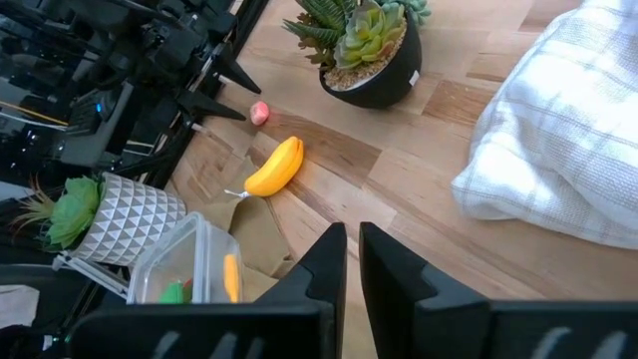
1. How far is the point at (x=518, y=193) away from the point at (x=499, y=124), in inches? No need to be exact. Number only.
2
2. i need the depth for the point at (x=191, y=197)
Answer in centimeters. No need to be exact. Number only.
55
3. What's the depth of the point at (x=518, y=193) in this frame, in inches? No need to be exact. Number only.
7
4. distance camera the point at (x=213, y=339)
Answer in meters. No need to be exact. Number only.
0.04
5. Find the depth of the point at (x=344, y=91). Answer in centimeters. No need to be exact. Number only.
29
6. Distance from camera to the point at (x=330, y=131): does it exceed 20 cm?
Yep
